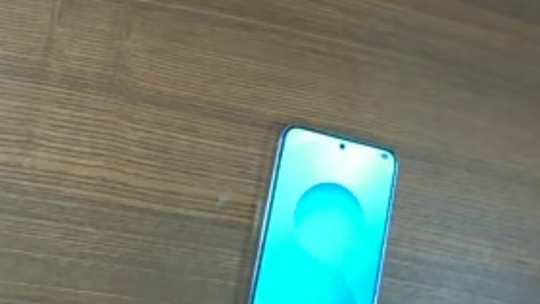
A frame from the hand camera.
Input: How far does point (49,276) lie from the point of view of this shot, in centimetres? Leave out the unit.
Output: 29.4
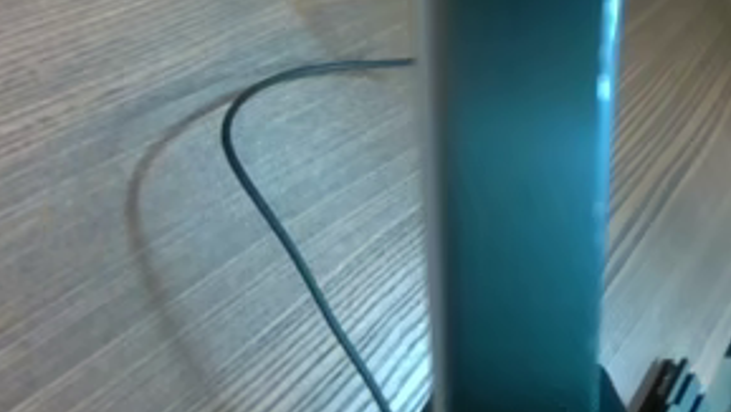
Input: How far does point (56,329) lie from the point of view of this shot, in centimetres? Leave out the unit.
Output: 34.5
